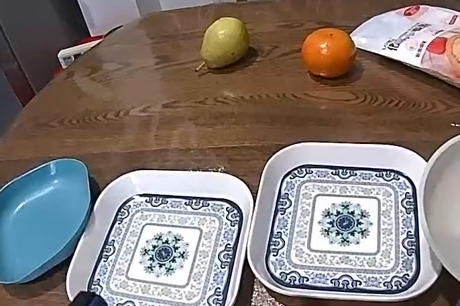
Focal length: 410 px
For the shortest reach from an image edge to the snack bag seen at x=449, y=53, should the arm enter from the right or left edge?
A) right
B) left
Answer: A
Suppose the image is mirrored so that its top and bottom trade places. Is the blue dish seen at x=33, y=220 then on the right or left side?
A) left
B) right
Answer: A
